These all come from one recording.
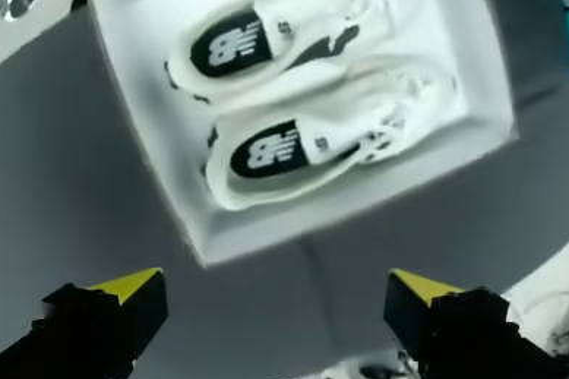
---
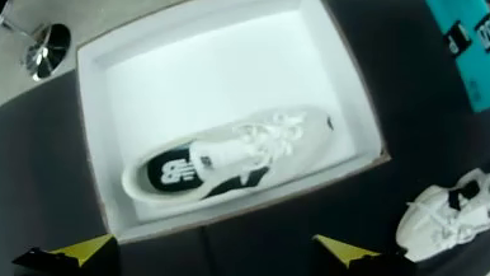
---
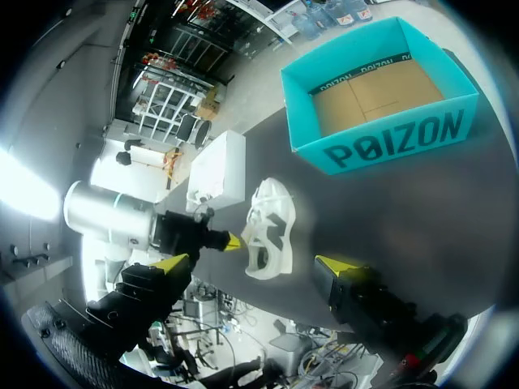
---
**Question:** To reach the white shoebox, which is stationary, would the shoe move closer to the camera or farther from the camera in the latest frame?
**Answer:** Farther.

